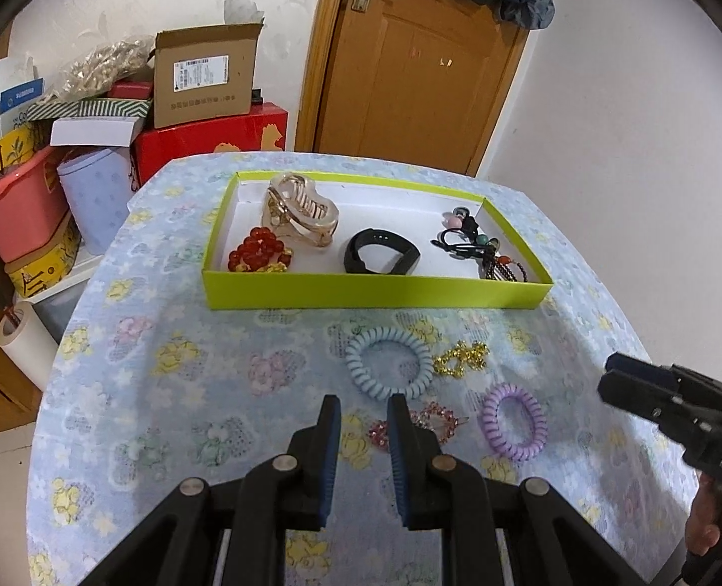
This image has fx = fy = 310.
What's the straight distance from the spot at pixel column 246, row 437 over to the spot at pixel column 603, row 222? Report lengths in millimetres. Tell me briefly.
Roughly 1364 mm in a straight line.
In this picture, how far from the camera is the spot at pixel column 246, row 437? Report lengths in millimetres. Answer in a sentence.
It's 136 mm away.
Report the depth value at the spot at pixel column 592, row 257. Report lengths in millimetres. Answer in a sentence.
It's 1027 mm away.
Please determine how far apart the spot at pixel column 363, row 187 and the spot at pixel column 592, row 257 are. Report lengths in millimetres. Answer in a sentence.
I get 1207 mm.
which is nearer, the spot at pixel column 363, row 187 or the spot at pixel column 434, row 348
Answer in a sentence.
The spot at pixel column 434, row 348 is the nearer one.
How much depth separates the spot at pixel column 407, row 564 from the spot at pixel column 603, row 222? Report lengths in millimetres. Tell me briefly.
About 837 mm.
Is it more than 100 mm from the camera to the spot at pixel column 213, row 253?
Yes.
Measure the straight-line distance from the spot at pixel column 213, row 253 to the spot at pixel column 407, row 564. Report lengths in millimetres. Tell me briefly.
roughly 219 mm
